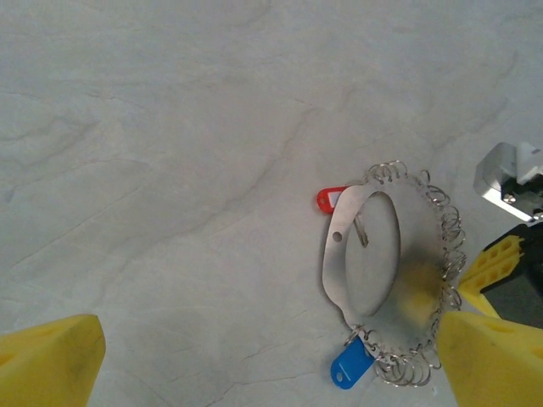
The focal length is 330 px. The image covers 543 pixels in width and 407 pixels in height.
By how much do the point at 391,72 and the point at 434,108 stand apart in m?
0.064

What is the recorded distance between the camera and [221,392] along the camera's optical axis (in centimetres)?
23.1

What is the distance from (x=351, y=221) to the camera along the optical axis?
0.301 meters

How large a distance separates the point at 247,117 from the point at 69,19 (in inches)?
7.32

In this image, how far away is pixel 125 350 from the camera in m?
0.226

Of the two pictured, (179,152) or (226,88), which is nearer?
(179,152)

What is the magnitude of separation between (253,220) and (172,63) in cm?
16.9

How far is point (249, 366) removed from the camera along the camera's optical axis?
0.241 m

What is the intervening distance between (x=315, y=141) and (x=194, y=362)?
0.217 meters

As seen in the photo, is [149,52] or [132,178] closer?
[132,178]

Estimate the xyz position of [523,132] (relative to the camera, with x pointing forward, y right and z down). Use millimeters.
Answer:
(401, 313, -88)

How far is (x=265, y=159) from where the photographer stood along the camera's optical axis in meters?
0.302

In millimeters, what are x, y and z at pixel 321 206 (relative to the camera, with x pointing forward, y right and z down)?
(298, 49, 2)

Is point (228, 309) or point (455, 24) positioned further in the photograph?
point (455, 24)

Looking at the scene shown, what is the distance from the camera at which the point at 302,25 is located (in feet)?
1.218

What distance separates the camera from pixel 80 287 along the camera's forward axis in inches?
9.13

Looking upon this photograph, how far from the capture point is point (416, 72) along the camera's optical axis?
1.280 feet

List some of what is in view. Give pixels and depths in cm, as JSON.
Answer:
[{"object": "red key", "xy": [330, 199], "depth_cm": 30.1}]
